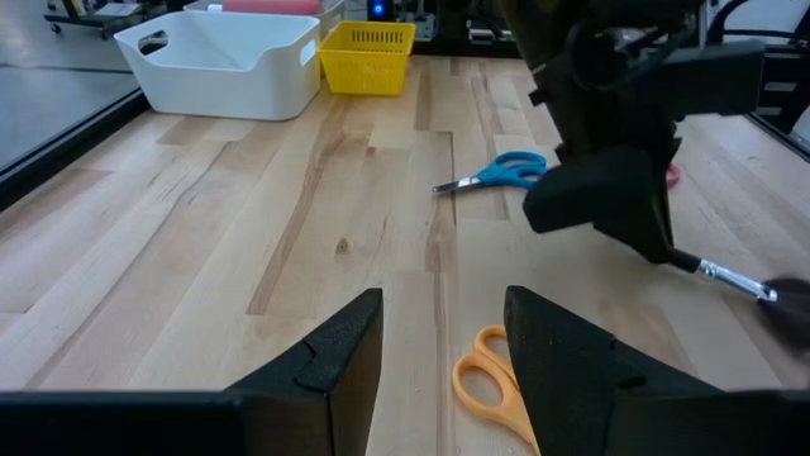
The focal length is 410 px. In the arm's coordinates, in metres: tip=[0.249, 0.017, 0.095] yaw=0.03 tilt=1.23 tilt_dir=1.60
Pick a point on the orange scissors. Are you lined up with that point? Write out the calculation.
Orange scissors: at (508, 413)
Going straight down, the gripper lands: below the image
Offset right in the image: about 0.040 m
Offset up in the image: about 0.027 m
Image right, in the arm's axes = (cos(yaw), sin(yaw)) = (cos(0.03), sin(0.03)) = (1.000, 0.030)
Image up, in the arm's axes = (-sin(yaw), cos(yaw)) = (-0.030, 1.000)
Move = offset right * image right + offset up * image up = 0.040 * (1.000, 0.030) + 0.027 * (-0.030, 1.000) = (0.039, 0.028) m
New position = tip + move = (0.249, 0.017) + (0.039, 0.028) = (0.288, 0.045) m
Distance to move = sqrt(0.039^2 + 0.028^2) = 0.048 m
Lined up (within 0.02 m)? 0.048 >= 0.02, so no
